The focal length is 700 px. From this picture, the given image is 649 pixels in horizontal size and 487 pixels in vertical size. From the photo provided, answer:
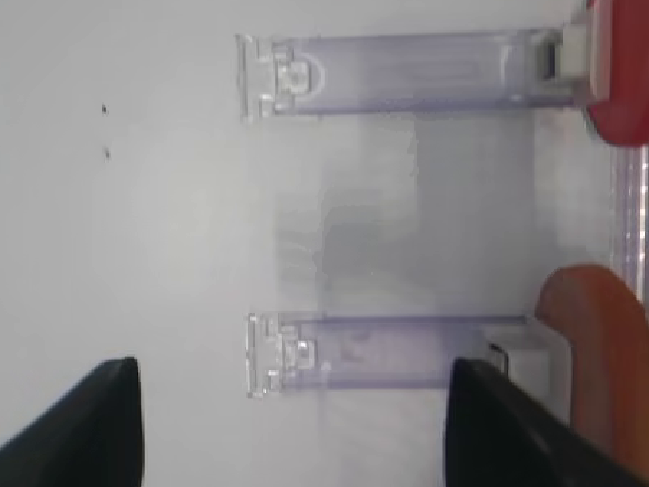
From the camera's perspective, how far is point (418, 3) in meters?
0.315

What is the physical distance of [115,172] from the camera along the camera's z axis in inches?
12.74

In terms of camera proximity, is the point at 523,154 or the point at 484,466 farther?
the point at 523,154

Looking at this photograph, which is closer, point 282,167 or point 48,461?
point 48,461

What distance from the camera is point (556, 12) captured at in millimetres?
316

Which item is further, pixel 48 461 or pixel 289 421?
pixel 289 421

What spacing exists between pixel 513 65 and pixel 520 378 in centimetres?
13.6

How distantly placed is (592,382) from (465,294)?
0.084 m

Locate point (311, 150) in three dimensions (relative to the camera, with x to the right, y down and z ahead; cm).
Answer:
(-0.6, -4.3, 32.3)

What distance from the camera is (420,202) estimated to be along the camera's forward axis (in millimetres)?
325

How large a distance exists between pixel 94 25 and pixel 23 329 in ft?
0.480

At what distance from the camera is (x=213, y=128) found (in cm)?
32.2

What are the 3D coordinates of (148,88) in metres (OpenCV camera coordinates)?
(-0.081, -0.071, 0.320)

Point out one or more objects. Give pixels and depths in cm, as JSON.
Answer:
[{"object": "red tomato slice", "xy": [641, 30], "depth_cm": 25.5}]

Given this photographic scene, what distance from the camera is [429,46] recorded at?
1.041 feet

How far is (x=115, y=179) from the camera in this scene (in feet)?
1.063

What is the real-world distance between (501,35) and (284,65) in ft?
0.320

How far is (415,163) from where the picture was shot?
12.74 inches
